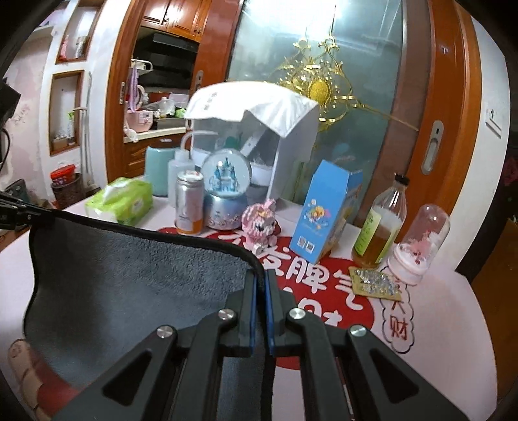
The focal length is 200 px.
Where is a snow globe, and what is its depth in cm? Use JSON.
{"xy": [227, 176], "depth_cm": 36.0}
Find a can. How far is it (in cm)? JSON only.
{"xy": [189, 204], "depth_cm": 32.3}
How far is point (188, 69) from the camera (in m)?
1.649
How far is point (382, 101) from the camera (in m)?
0.392
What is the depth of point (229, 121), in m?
0.391
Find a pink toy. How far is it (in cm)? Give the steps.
Pixel: (262, 220)
Endpoints: (242, 231), (277, 224)
Size in the image = √((277 − 242)² + (231 − 224)²) = 36 px
True size ≈ 6.5 cm
Distance = focal length × true size ÷ size in the image = 200 × 6.5 ÷ 36 = 36.1 cm
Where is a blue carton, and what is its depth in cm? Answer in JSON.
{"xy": [324, 214], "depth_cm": 30.7}
